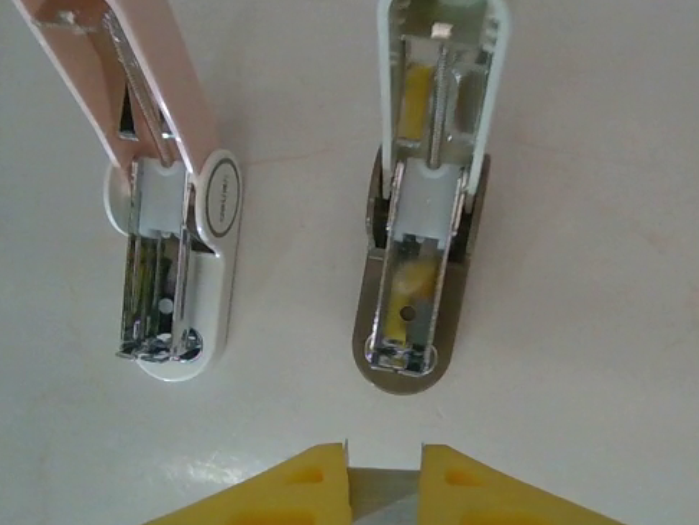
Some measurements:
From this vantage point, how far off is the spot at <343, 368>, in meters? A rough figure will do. 0.16 meters
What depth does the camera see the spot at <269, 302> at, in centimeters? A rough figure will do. 16 centimeters
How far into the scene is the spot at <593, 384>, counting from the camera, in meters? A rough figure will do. 0.15 meters
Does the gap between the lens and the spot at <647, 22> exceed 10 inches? no
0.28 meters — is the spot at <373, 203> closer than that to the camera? yes
